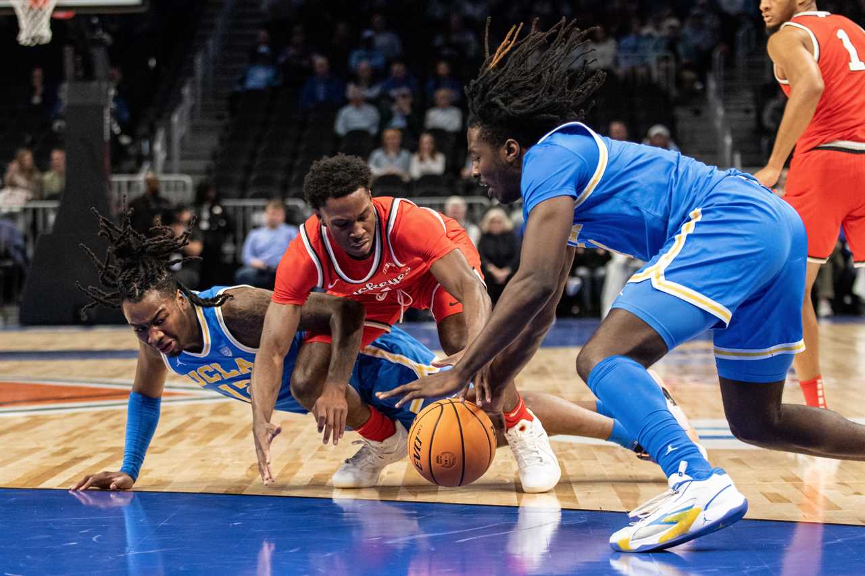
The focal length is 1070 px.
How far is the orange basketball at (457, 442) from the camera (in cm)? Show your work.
Edges: (407, 442), (496, 442)
Physical size ≈ 30.5 cm
Apparent size = 496 − 407 = 89 px
Distance from the camera = focal length × physical size / apparent size = 1070 × 30.5 / 89 = 366.7 cm
